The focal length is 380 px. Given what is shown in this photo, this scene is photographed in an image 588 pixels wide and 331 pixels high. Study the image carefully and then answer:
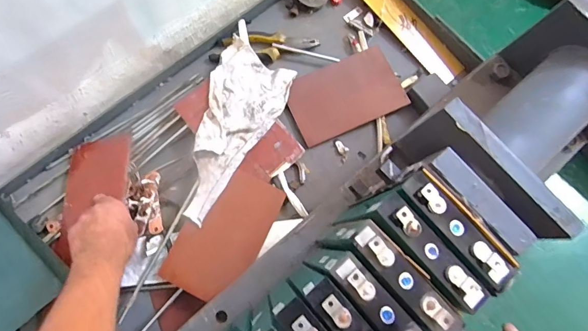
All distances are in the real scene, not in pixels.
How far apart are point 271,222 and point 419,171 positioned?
31.5 cm

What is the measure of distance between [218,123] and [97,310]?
36.5cm

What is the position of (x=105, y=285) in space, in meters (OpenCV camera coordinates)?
(-0.205, 0.129, 0.410)

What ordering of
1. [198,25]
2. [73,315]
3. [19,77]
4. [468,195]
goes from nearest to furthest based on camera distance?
[73,315], [468,195], [19,77], [198,25]

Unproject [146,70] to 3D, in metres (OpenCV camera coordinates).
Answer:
(-0.524, -0.338, 1.294)

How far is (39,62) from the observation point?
1022 millimetres

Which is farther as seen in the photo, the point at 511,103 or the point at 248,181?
the point at 248,181

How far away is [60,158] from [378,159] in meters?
0.573

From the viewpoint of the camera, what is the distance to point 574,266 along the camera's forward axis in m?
1.480

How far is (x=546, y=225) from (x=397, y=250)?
0.201 metres

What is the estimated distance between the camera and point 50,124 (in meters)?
1.212

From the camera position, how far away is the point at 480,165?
0.487m

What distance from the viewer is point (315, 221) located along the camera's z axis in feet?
2.013

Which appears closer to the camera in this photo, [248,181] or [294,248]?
[294,248]

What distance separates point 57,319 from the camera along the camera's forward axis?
0.351 meters

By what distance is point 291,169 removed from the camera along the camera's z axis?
70.5 centimetres

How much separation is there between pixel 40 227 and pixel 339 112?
1.870 feet

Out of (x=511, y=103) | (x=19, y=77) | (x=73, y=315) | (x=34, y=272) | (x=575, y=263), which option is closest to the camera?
(x=73, y=315)

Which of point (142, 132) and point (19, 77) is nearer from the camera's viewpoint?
point (142, 132)

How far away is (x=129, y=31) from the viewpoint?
114.3cm

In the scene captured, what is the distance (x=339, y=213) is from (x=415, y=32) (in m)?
0.428

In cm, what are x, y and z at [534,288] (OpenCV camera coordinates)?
(84.6, 42.9, 145.5)

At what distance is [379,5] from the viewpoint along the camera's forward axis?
2.545ft
